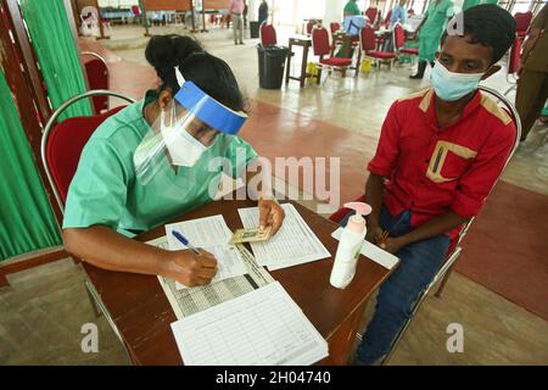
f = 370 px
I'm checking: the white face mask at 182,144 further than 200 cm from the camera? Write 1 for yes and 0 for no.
0
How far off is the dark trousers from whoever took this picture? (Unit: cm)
104.8 cm.
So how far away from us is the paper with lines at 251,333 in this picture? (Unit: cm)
63.9 cm.
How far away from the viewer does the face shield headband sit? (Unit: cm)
70.7 cm.
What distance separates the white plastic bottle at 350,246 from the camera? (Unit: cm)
69.6 cm.
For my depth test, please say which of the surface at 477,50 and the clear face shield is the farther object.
The surface at 477,50.
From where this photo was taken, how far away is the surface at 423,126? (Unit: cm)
115.0 cm.
